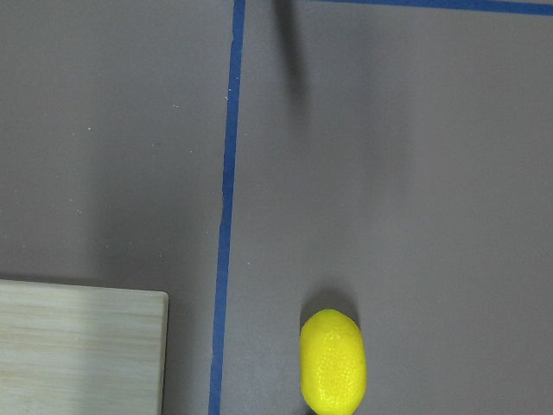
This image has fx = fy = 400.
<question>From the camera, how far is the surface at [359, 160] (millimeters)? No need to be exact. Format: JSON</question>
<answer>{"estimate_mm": 354}</answer>
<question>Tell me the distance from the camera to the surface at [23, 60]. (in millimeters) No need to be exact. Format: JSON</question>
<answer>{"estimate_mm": 354}</answer>
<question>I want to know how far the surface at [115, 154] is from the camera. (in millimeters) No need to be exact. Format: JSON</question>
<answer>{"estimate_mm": 353}</answer>
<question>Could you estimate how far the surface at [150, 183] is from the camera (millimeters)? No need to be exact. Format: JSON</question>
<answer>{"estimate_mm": 353}</answer>
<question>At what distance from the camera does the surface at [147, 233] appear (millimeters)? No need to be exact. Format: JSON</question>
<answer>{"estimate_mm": 353}</answer>
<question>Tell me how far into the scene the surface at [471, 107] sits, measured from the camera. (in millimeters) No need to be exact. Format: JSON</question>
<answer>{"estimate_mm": 355}</answer>
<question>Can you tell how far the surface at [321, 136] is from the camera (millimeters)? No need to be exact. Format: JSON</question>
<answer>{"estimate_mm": 354}</answer>
